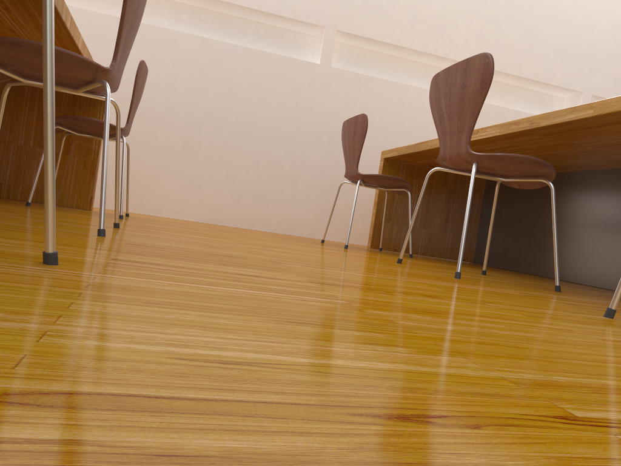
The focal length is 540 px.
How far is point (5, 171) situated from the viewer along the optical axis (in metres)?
2.58

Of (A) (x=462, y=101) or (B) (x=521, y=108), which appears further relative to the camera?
(B) (x=521, y=108)

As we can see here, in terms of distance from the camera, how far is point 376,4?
12.6ft

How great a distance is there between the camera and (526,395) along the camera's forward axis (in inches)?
14.6

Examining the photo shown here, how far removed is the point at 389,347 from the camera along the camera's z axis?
1.52 feet

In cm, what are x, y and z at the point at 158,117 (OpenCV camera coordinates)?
(-98, -75, 348)

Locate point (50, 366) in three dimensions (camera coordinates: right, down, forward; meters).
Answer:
(-0.14, 0.07, 0.29)

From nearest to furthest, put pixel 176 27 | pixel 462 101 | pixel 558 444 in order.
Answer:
pixel 558 444, pixel 462 101, pixel 176 27

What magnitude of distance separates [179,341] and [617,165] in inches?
101

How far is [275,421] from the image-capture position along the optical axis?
0.84 feet

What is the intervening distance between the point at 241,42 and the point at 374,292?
10.9ft

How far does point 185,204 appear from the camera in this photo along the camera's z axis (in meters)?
3.56

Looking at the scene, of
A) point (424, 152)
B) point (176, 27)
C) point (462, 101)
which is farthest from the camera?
point (176, 27)

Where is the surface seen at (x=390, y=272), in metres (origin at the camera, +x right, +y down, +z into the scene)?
(0.22, 0.10, 1.44)

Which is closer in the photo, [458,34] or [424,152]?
[424,152]

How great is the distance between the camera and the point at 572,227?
2.70 metres

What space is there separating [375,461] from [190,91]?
11.6 ft

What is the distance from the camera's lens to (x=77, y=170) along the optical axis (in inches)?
105

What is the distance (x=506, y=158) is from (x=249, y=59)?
240cm

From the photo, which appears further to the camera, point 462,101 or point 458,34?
point 458,34

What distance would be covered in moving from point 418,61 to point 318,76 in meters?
0.93

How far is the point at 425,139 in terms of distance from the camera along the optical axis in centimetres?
399

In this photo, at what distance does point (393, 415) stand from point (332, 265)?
1077mm
